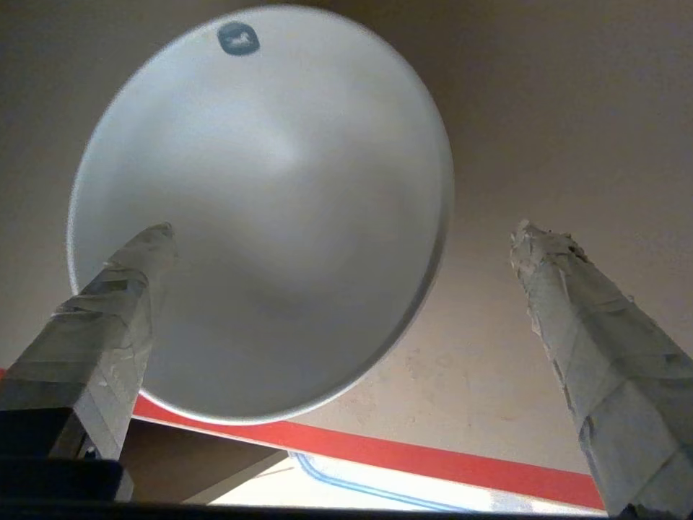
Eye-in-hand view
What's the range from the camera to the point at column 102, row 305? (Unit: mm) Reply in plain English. From where the picture was taken, the point at column 102, row 305 is about 89 millimetres away.
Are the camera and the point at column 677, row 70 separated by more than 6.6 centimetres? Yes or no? Yes.
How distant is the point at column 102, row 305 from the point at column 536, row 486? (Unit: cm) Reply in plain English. The real-world distance between the point at column 536, row 486 and the point at column 102, row 305 is approximately 14 centimetres.
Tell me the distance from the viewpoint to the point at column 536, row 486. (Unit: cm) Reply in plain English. The point at column 536, row 486 has a depth from the camera of 15 centimetres.
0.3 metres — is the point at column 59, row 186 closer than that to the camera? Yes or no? Yes.
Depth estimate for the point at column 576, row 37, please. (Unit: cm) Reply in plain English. The depth of the point at column 576, row 37 is 18 centimetres.
